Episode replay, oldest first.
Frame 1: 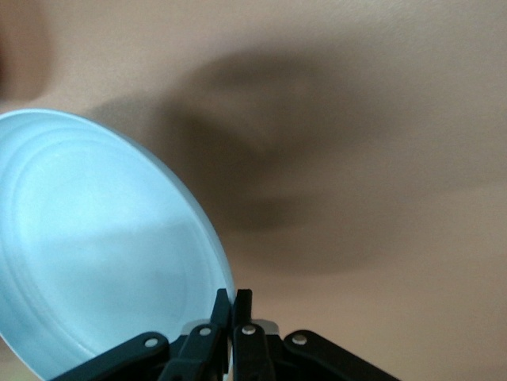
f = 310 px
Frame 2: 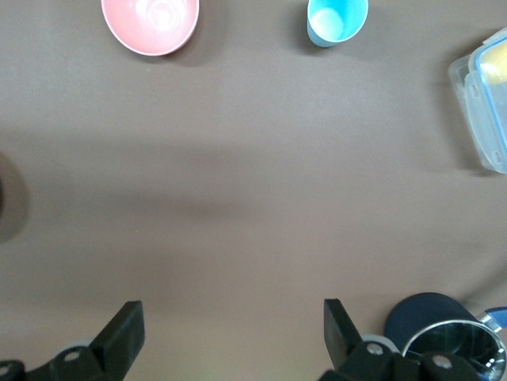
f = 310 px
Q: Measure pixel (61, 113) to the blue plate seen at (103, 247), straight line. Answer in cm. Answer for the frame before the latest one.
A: About 8.4 cm
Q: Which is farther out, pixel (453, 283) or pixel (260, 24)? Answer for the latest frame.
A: Pixel (453, 283)
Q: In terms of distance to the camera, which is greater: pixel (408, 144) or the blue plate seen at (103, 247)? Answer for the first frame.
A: Pixel (408, 144)
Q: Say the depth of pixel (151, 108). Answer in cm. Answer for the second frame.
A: About 50.5 cm
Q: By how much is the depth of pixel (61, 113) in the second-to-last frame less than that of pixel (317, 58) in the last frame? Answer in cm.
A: 33.0 cm
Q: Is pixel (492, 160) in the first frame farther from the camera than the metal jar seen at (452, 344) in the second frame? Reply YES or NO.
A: NO
